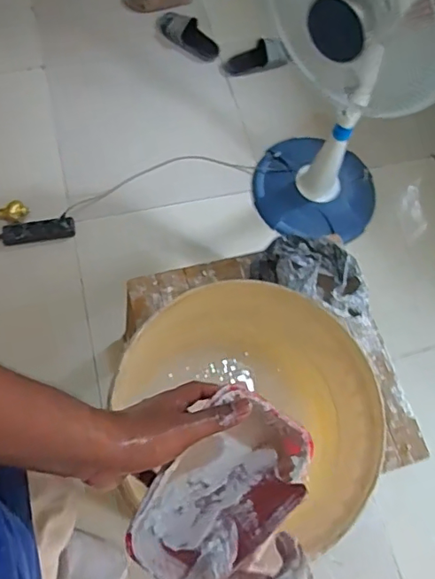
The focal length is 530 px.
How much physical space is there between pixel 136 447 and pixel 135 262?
1125 millimetres

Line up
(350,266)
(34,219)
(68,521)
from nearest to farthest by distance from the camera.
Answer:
(68,521), (350,266), (34,219)

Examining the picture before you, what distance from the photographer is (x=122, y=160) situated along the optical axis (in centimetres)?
180.9

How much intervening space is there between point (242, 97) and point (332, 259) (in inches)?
41.49

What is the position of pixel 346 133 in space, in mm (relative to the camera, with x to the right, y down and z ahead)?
(347, -419, 1370)

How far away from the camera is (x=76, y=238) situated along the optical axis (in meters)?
1.525

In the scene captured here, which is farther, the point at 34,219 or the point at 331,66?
the point at 34,219

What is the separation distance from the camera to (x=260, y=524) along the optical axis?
440 mm

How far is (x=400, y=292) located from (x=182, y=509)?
126.5cm

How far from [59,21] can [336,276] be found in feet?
4.936

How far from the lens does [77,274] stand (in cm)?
148.9

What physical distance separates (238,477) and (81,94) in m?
1.629

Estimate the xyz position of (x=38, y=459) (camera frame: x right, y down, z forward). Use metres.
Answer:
(-0.129, 0.121, 0.400)

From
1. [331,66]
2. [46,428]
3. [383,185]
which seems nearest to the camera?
[46,428]

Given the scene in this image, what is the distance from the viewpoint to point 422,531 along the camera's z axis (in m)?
1.363

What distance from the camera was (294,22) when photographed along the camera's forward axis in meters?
1.084

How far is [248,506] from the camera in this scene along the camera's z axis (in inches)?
18.20

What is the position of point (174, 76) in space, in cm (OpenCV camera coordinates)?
(-15.4, -77.1, 183.3)

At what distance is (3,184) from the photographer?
175.6cm

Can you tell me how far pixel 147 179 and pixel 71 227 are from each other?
0.302 meters

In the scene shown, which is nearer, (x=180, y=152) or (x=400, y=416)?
(x=400, y=416)

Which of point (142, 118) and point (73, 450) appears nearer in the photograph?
point (73, 450)

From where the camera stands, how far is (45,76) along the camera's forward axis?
178.1cm
